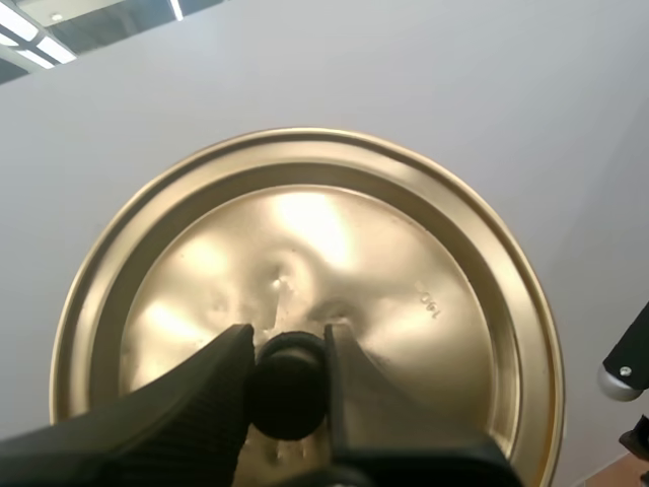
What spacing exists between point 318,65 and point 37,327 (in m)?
0.408

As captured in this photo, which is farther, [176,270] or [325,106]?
[325,106]

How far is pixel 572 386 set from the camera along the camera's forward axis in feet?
1.866

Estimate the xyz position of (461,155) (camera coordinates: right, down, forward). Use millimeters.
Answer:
(152, -102, 461)

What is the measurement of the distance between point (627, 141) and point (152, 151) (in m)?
0.578

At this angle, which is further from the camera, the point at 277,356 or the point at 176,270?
the point at 176,270

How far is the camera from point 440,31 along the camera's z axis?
0.427 meters

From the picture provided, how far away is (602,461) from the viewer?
0.615 m

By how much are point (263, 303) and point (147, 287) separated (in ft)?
0.151

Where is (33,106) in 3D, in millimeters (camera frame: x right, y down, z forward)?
(-282, -129, 369)

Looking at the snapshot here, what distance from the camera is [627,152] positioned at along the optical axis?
0.511 m

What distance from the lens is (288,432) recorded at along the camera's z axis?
109 millimetres

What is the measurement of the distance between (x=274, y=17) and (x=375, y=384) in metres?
0.408

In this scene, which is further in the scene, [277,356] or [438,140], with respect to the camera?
[438,140]

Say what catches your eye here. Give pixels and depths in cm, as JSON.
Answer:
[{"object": "golden lid", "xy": [406, 305], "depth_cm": 14.3}]

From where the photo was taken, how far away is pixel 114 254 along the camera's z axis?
5.67 inches

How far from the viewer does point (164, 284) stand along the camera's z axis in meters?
0.150

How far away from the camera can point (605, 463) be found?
0.618m
